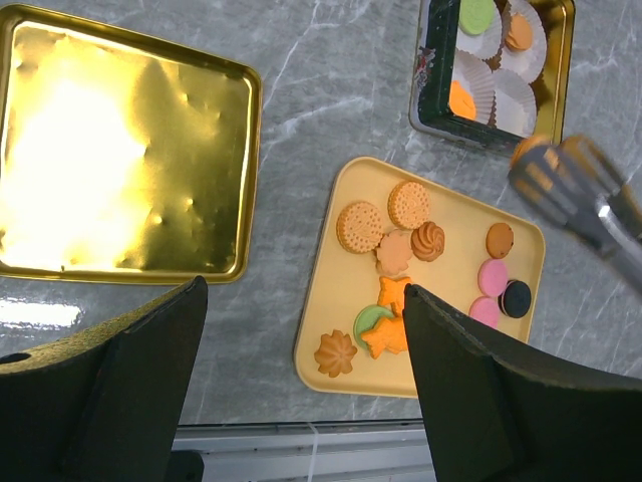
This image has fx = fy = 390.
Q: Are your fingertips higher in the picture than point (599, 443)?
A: Yes
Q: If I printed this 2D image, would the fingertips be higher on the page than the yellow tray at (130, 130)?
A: No
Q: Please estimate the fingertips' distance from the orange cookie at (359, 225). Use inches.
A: Approx. 8.8 inches
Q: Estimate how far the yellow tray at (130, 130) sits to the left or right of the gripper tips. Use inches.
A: 5.3 inches to the left
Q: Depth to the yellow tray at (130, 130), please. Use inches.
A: Approx. 11.3 inches
